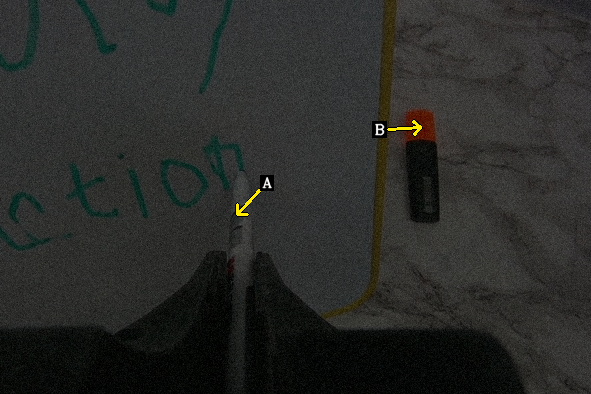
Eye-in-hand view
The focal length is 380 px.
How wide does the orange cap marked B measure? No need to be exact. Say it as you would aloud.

twenty-five millimetres

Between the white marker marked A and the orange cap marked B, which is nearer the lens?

the white marker

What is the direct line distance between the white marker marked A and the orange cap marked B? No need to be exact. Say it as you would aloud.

two hundred fifty-one millimetres

